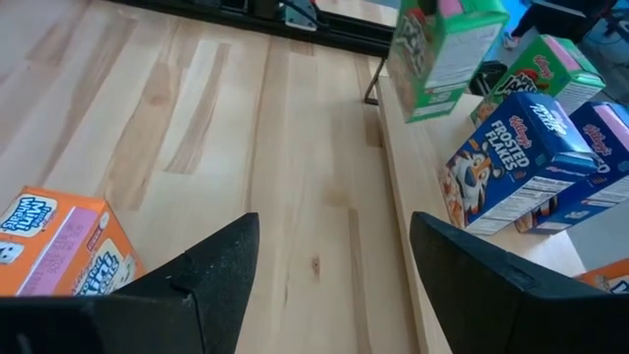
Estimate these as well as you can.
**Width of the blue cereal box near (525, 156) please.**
Approx. 0.083 metres.

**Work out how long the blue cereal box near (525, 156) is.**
Approx. 0.125 metres.

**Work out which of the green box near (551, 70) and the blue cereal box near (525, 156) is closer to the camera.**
The blue cereal box.

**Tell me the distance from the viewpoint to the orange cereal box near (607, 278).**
Approx. 0.241 metres.

